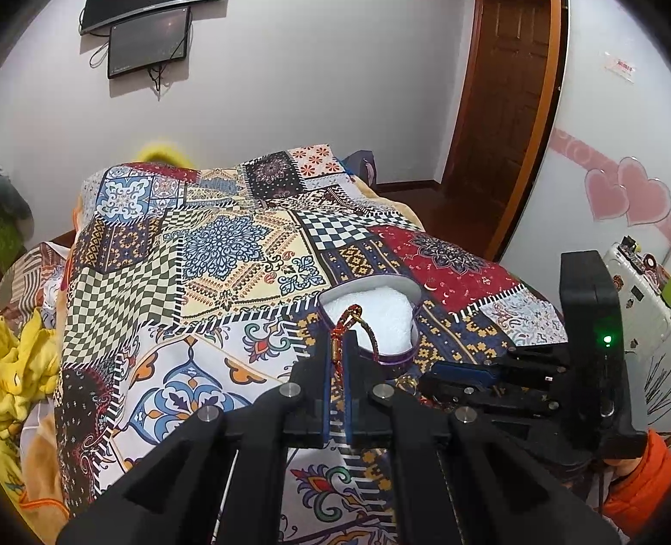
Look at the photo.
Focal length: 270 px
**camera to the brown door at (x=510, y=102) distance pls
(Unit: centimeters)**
About 121.4 centimeters

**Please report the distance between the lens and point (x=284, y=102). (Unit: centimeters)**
About 118.0 centimeters

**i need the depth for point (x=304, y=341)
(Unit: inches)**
About 9.4 inches

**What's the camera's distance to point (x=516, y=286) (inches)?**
About 12.0 inches

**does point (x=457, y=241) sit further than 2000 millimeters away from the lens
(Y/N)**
N

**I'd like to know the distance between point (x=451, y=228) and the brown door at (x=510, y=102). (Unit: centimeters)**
About 103.8 centimeters

